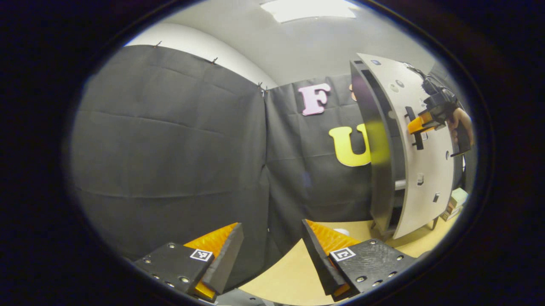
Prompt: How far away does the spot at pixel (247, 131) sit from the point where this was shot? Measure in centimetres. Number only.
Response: 99.2

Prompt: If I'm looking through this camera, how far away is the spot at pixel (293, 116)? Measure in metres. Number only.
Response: 1.074

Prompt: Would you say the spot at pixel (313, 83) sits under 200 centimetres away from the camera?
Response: yes

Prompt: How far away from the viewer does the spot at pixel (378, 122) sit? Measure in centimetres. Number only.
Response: 39.2

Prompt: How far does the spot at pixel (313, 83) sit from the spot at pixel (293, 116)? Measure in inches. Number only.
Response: 18.0

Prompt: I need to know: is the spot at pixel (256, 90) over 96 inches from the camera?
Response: no

